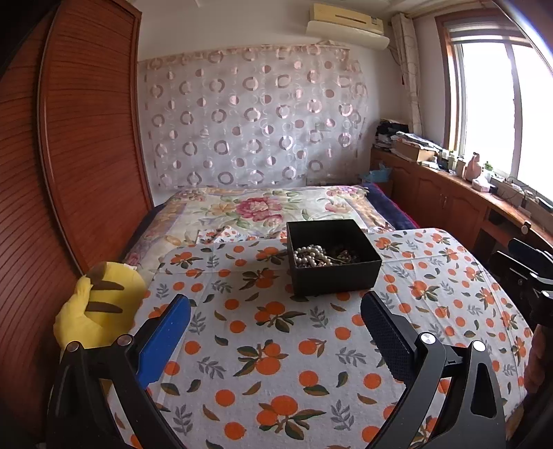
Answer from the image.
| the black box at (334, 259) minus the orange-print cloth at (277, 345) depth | 10 cm. |
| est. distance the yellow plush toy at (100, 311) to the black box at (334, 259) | 52 cm. |
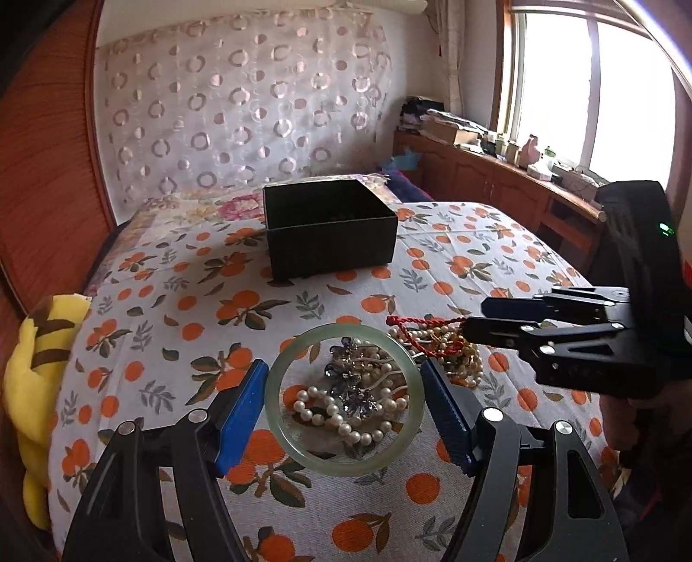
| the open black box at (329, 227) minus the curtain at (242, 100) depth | -122 cm. |
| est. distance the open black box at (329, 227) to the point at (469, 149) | 172 cm. |
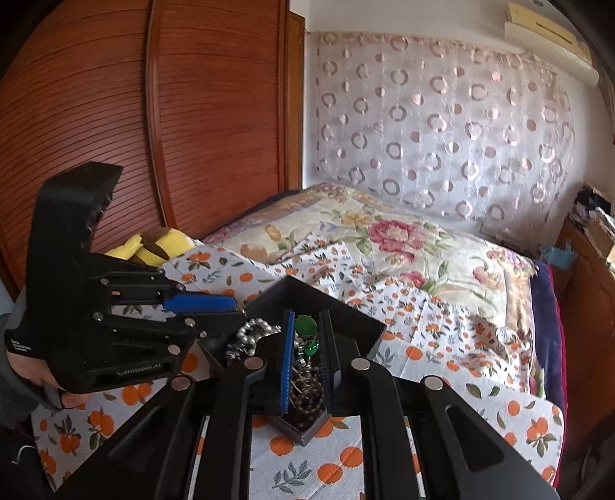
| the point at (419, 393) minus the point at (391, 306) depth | -60 cm. |
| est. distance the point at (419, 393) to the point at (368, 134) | 209 cm. |
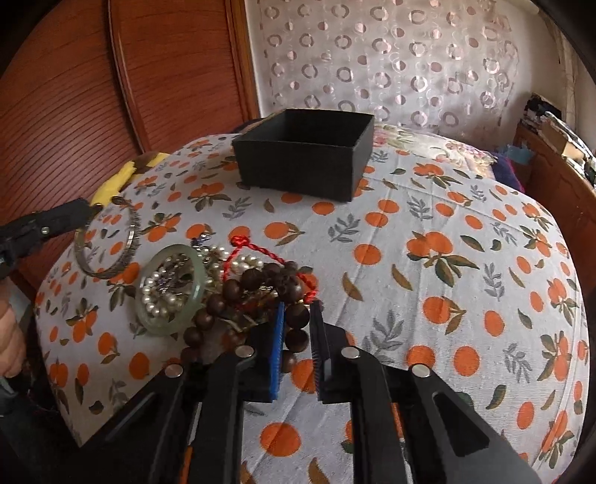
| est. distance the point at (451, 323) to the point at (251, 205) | 21 cm. |
